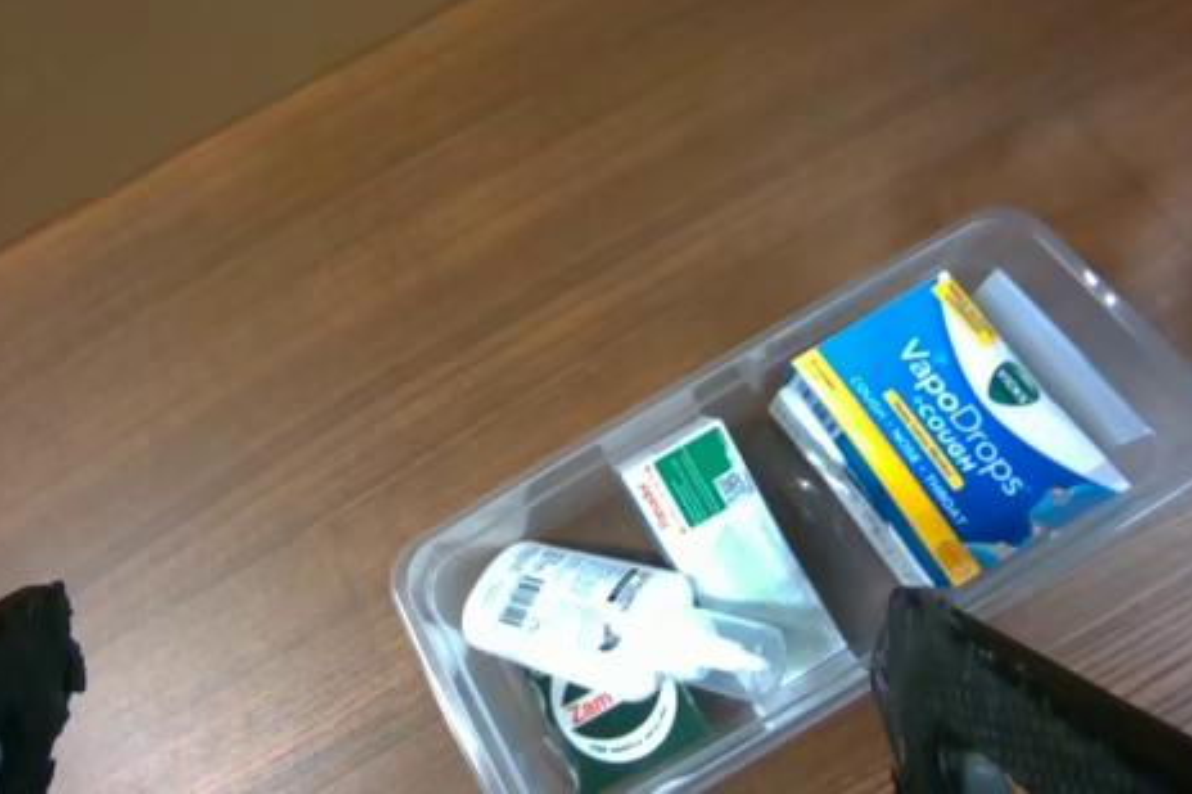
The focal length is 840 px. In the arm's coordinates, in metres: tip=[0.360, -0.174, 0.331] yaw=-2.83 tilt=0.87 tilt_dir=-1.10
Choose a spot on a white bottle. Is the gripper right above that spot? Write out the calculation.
White bottle: pixel (594, 617)
Where the gripper would land: (594, 670)
Offset right in the image ≈ 0.000 m
Offset up in the image ≈ 0.021 m
Image right, in the arm's axes = (cos(yaw), sin(yaw)) = (cos(-2.83), sin(-2.83)) = (-0.952, -0.307)
Image up, in the arm's axes = (-sin(yaw), cos(yaw)) = (0.307, -0.952)
Move = offset right × image right + offset up × image up = 0.000 × (-0.952, -0.307) + 0.021 × (0.307, -0.952) = (0.006, -0.020) m
New position = tip + move = (0.360, -0.174) + (0.006, -0.020) = (0.366, -0.194) m
Distance to move = √(0.006² + (-0.020)²) = 0.021 m
Lined up (within 0.02 m)? 0.021 ≥ 0.02, so no
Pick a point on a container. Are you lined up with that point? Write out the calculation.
Container: pixel (1113, 373)
Where the gripper would land: (594, 670)
Offset right in the image ≈ 0.216 m
Offset up in the image ≈ 0.113 m
Image right, in the arm's axes = (cos(yaw), sin(yaw)) = (cos(-2.83), sin(-2.83)) = (-0.952, -0.307)
Image up, in the arm's axes = (-sin(yaw), cos(yaw)) = (0.307, -0.952)
Move = offset right × image right + offset up × image up = 0.216 × (-0.952, -0.307) + 0.113 × (0.307, -0.952) = (-0.171, -0.174) m
New position = tip + move = (0.360, -0.174) + (-0.171, -0.174) = (0.189, -0.348) m
Distance to move = √((-0.171)² + (-0.174)²) = 0.244 m
Lined up (within 0.02 m)? 0.244 ≥ 0.02, so no
